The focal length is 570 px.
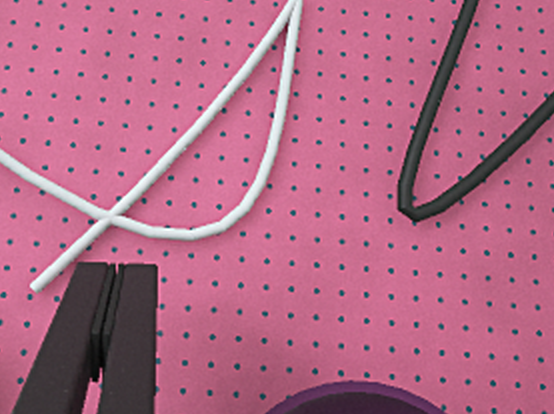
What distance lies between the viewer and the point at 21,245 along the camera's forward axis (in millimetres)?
180

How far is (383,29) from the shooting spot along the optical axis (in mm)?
226

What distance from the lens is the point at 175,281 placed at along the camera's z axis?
0.192 meters

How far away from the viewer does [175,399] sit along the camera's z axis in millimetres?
188

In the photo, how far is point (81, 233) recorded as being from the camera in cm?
18.6

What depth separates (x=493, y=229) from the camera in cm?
22.6
